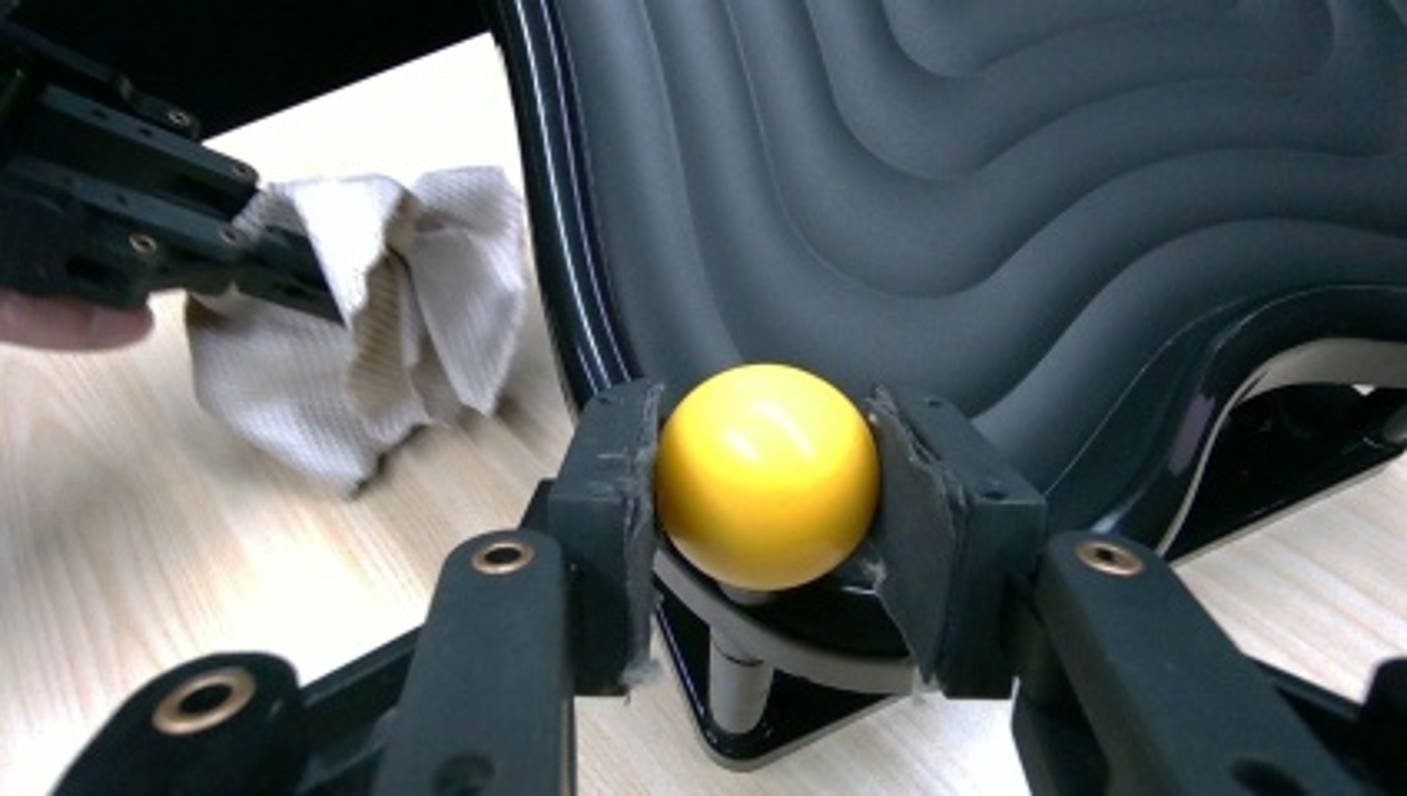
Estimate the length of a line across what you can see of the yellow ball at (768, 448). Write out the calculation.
Real span ≈ 3.0 cm
Endpoints: (768, 366), (768, 588)
Span in pixels = 588 - 366 = 222 px
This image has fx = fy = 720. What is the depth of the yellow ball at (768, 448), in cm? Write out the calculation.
Depth = focal length * real span / span in pixels = 720 * 3.0 / 222 = 9.7 cm
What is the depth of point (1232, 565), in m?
0.24
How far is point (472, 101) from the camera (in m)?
0.42
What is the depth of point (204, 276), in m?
0.19
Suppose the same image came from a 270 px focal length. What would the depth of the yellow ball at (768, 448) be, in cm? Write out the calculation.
Depth = focal length * real span / span in pixels = 270 * 3.0 / 222 = 3.6 cm
